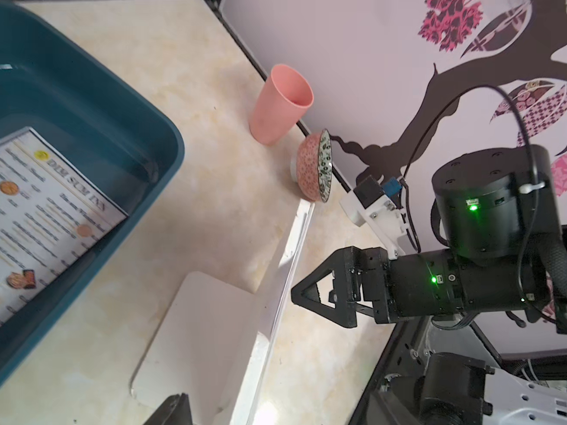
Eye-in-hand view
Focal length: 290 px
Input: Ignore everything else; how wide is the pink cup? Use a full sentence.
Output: The pink cup has a width of 7.2 cm.
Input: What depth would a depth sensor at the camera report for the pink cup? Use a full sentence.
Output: From the lens, the pink cup is about 46.2 cm away.
